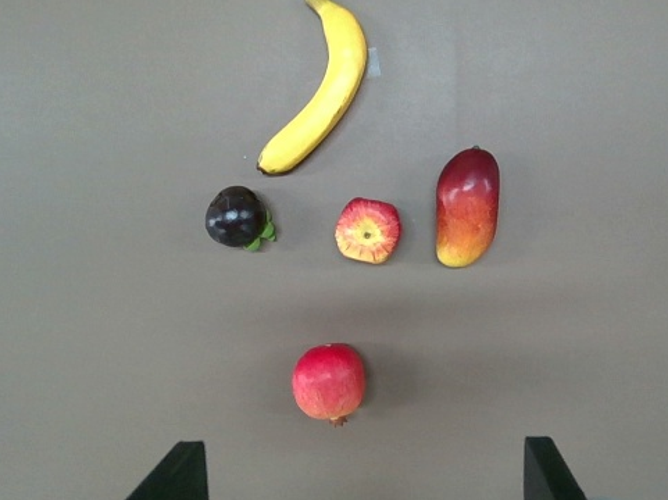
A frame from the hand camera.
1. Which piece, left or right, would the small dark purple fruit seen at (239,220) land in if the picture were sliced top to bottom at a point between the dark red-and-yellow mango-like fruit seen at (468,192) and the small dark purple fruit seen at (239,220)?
Left
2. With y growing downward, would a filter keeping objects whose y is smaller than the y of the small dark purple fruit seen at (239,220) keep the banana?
Yes
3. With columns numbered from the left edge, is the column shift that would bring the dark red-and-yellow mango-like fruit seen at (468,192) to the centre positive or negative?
Negative
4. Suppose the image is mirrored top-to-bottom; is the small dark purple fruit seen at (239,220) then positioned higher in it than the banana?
Yes
